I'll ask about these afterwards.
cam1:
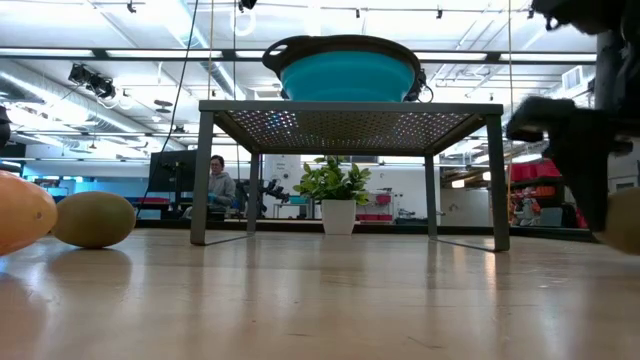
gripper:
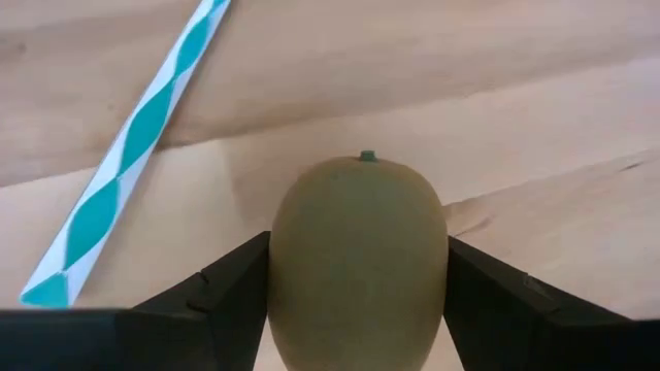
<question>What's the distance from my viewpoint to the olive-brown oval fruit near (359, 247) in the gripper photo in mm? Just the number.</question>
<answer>77</answer>
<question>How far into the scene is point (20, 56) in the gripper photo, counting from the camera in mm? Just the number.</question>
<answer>102</answer>
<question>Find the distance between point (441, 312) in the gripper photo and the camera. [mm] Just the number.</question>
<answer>90</answer>
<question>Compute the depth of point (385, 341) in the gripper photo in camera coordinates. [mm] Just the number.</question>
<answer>78</answer>
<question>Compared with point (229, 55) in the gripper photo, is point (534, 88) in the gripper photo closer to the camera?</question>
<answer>no</answer>
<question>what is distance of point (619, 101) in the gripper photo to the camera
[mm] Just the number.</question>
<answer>143</answer>
